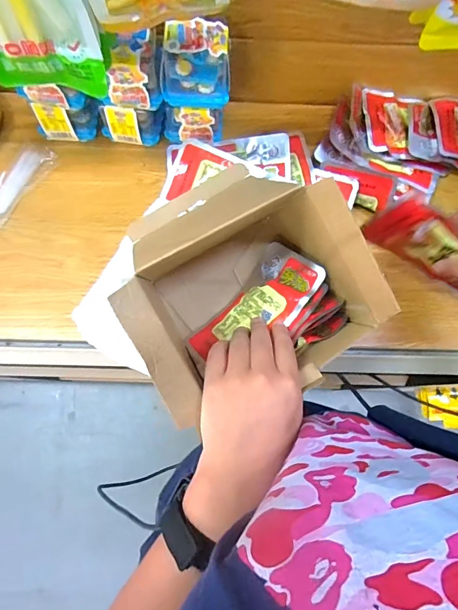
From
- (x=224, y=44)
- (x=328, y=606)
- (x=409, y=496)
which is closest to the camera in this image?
(x=328, y=606)

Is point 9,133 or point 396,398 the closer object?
point 9,133

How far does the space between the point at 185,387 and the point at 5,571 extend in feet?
4.627

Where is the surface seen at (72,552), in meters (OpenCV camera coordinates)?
(-0.484, 0.768, 1.243)

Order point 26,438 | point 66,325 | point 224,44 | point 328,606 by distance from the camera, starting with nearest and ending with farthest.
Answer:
point 328,606 → point 224,44 → point 66,325 → point 26,438

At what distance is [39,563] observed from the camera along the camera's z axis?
49.75 inches

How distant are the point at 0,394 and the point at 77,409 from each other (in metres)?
0.236

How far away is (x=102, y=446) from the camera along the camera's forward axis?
128.4 cm

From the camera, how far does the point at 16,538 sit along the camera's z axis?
1.291 meters

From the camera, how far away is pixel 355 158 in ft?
1.556

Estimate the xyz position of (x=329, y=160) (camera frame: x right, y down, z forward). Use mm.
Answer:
(119, -171, 475)

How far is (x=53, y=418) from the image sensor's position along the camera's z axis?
1.315m

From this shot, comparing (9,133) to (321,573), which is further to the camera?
(9,133)

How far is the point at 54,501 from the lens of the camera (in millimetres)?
1297

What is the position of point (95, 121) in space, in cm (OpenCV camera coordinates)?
(-16.1, -22.2, 48.5)

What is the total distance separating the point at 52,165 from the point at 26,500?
1.241 metres

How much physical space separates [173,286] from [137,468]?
3.360 ft

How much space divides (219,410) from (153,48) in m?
0.348

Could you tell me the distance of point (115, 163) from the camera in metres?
0.492

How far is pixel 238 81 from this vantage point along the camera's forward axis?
0.479 m

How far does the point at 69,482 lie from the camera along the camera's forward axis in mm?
1295

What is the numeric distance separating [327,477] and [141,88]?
389 millimetres

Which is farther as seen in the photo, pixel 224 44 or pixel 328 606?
pixel 224 44
